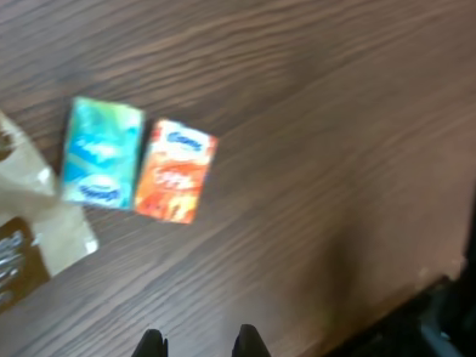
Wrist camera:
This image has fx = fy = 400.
[request] Judging by the image, how wide do you think the orange packet is?
[reply] Approximately 49 mm.
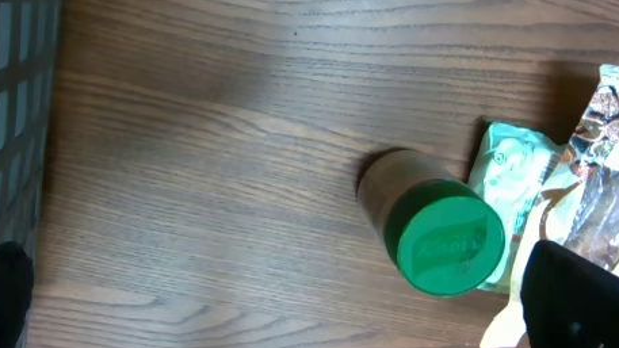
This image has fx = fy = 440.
[request] Judging by the image, how wide do you think the green-lidded jar is?
[reply] Approximately 62 mm.
